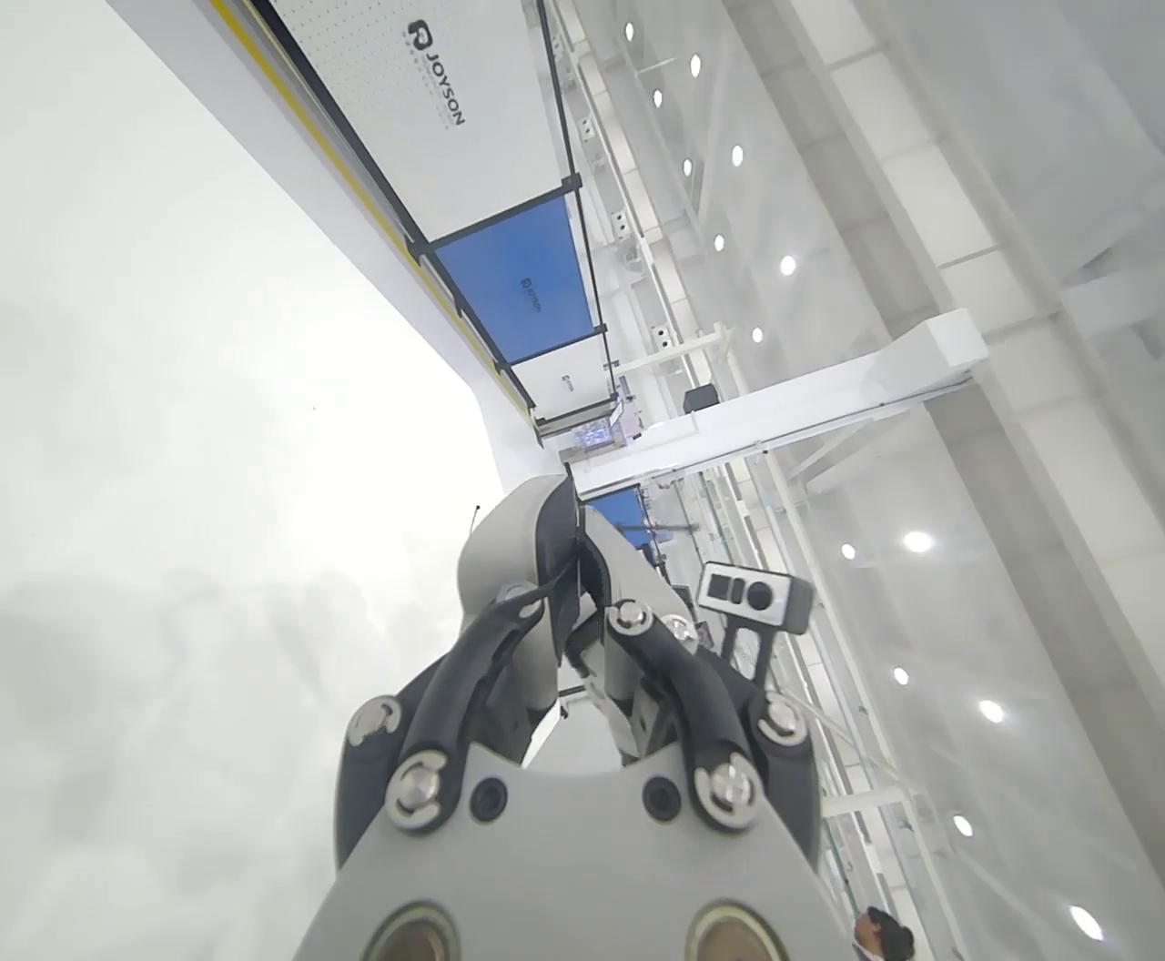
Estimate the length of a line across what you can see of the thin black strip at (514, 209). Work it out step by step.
Physical size ≈ 68.8 cm
Endpoints: (422, 252), (580, 179)
Size in pixels = √((580 − 422)² + (252 − 179)²) = 174 px
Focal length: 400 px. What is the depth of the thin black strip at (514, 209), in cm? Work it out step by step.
Depth = focal length × physical size / size in pixels = 400 × 68.8 / 174 = 158.2 cm
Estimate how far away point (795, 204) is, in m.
3.374
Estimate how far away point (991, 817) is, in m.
3.077
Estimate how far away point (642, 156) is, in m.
4.557
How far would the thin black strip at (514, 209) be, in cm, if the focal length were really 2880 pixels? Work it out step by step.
Depth = focal length × physical size / size in pixels = 2880 × 68.8 / 174 = 1138.8 cm
